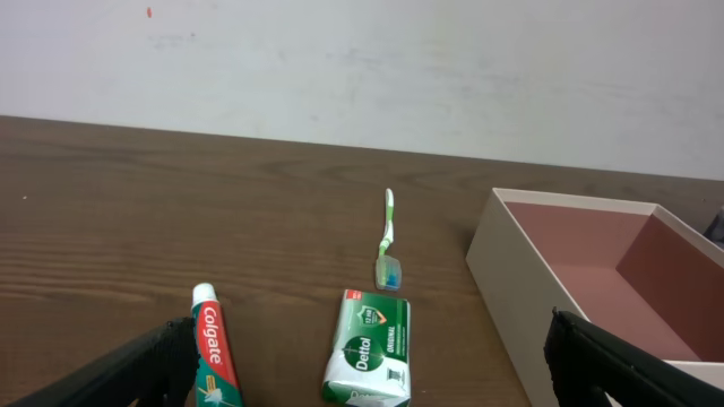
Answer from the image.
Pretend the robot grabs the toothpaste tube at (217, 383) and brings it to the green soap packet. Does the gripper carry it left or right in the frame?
right
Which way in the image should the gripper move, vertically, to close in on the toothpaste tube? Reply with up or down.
down
